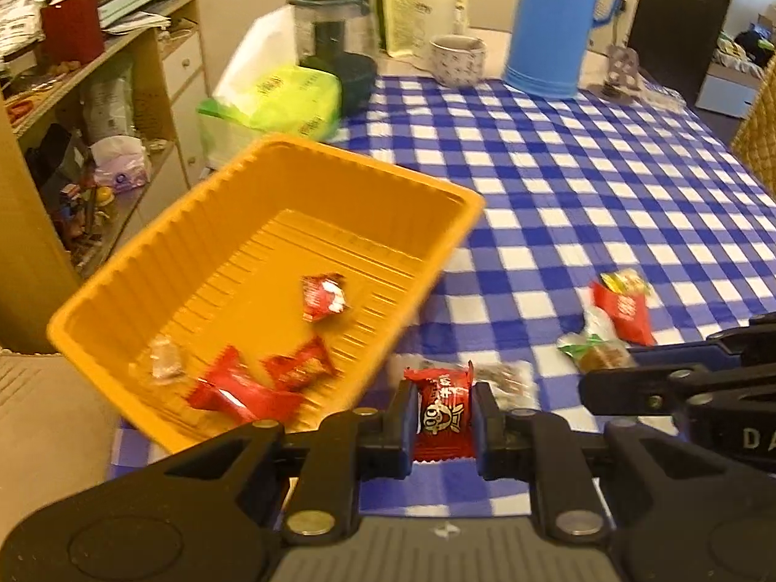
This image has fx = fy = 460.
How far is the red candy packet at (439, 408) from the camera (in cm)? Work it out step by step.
Actual size ≈ 3.0 cm
Opposite edges: (438, 368), (442, 461)
Apparent size = √((442 - 438)² + (461 - 368)²) = 93 px
Distance from the camera = focal length × actual size / apparent size = 460 × 3.0 / 93 = 14.8 cm
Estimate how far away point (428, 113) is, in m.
0.570
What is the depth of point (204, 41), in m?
1.153
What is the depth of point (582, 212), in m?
0.460
